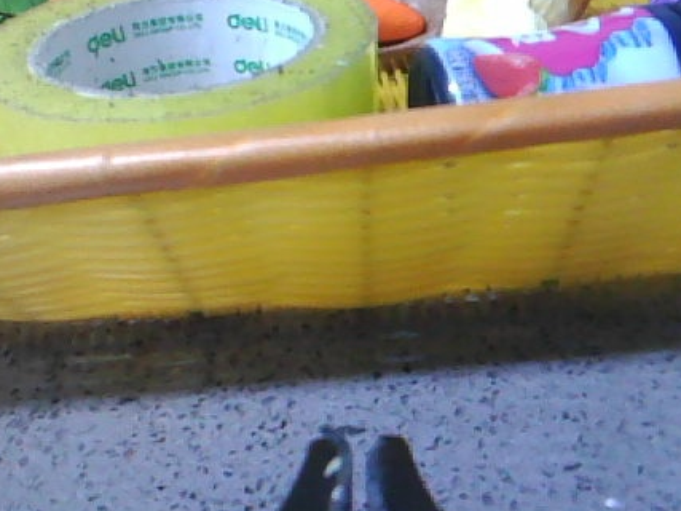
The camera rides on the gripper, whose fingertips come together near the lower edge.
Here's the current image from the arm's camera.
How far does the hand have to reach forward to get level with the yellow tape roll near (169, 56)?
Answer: 17.2cm.
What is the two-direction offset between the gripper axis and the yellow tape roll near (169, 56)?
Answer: Left by 5.8cm / up by 4.9cm.
